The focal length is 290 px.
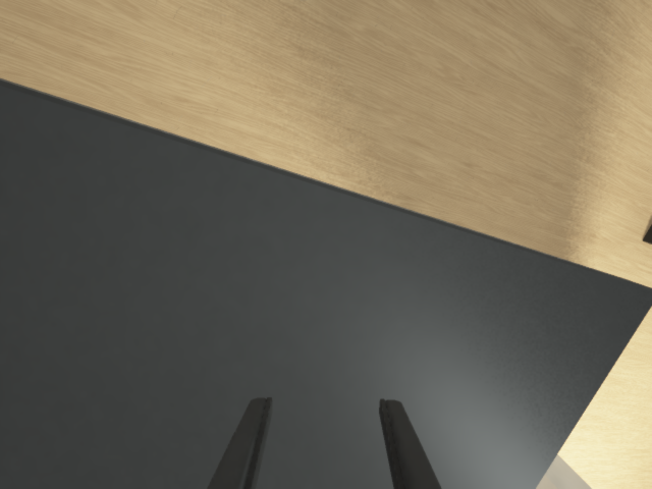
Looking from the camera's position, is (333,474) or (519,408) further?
(519,408)

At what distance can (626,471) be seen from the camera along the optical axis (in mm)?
1722

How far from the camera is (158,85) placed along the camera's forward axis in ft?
2.079

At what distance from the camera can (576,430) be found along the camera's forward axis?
1.456 meters

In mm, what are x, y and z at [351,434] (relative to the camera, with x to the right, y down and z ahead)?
(19, 140, 213)

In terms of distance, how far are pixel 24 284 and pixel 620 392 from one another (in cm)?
220.1

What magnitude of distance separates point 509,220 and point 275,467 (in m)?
1.027

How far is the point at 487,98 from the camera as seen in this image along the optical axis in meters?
0.818

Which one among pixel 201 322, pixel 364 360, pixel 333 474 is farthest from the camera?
pixel 333 474

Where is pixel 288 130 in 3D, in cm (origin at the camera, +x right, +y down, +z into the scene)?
(-9.3, -28.4, 72.3)

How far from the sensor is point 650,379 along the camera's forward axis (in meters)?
1.474

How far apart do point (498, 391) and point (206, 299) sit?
0.240 m

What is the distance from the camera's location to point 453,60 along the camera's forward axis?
765 mm

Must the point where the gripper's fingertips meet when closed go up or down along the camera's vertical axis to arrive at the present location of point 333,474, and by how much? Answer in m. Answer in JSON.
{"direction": "down", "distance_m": 0.125}

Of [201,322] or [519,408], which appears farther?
[519,408]

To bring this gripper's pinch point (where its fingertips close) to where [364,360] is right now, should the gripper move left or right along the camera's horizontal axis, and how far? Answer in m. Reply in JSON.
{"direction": "right", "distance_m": 0.026}

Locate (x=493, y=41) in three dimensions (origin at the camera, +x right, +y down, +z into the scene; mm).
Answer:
(448, -543, 774)

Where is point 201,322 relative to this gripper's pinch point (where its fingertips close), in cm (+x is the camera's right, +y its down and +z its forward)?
(-6.9, -0.8, 6.8)

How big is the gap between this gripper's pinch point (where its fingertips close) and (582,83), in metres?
1.223

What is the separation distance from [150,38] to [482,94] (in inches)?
32.73

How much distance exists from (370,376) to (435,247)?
9.9 centimetres

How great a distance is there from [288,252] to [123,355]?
0.340ft

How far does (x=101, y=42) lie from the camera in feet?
1.937

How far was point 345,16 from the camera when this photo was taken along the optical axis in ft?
2.221

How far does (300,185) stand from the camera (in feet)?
0.491

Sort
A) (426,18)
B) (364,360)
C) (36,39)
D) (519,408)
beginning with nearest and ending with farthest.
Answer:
(364,360) → (519,408) → (36,39) → (426,18)
